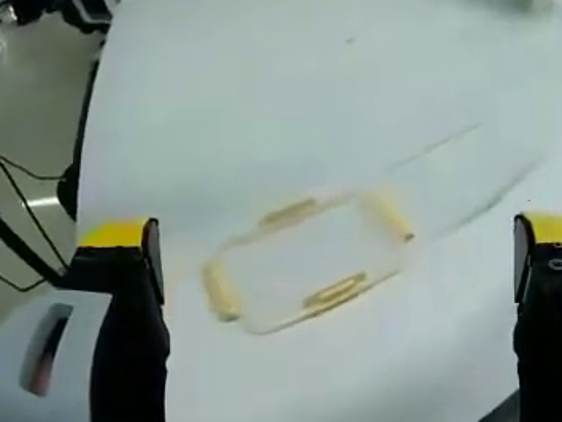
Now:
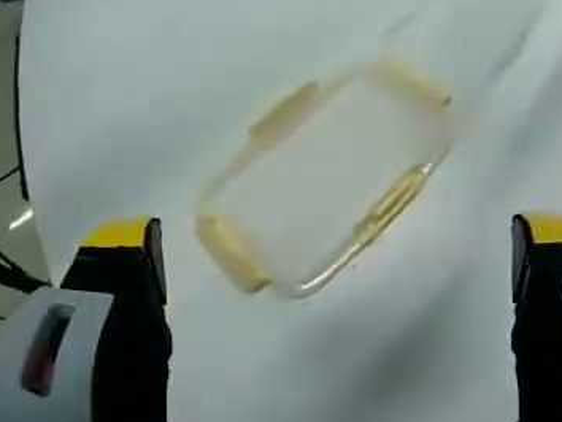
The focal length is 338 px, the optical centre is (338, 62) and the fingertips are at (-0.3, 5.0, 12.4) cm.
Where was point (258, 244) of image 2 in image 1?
[239, 293]
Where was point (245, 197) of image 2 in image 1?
[239, 261]
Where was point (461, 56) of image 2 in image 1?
[437, 203]
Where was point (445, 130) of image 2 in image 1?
[400, 258]
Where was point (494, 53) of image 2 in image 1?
[467, 205]
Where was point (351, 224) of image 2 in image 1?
[303, 298]
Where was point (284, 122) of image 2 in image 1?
[283, 221]
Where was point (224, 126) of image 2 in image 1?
[237, 211]
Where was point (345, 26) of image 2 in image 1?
[355, 157]
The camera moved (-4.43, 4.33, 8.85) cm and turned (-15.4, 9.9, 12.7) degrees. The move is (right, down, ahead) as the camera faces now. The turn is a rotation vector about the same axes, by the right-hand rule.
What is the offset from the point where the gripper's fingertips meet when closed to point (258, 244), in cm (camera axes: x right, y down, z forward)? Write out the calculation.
Match in image 1: (239, 293)
Lens distortion: too large to triangulate
Depth ≈ 19.5 cm
Right of the camera ≈ -5.2 cm
Down from the camera ≈ 12.0 cm
Offset = (right, down, depth) - fingertips = (-5.2, 12.0, 19.5) - (-0.3, 5.0, 12.4) = (-4.9, 7.0, 7.1) cm
Between the fingers? no
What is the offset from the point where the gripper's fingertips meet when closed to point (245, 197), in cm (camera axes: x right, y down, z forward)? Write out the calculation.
Match in image 1: (239, 261)
Lens distortion: large, but it mostly cancels out here
Without the rotation = (239, 261) rotated by (15.4, -9.9, -12.7) degrees = (223, 182)
Disparity in x = 223 - 245 = -22 px
Pixels from centre = 223 - 338 = -115 px
Depth = (focal length · move right - pixels from centre · move ahead) / disparity = (338 · (-4.43) - (-115) · 8.85) / (-22) = (-1497.34 - (-1017.75)) / (-22) = -479.59 / (-22) = 21.8 cm
Right of the camera ≈ -6.5 cm
Down from the camera ≈ 9.5 cm
Offset = (right, down, depth) - fingertips = (-6.5, 9.5, 21.8) - (-0.3, 5.0, 12.4) = (-6.2, 4.5, 9.4) cm
Between the fingers? no
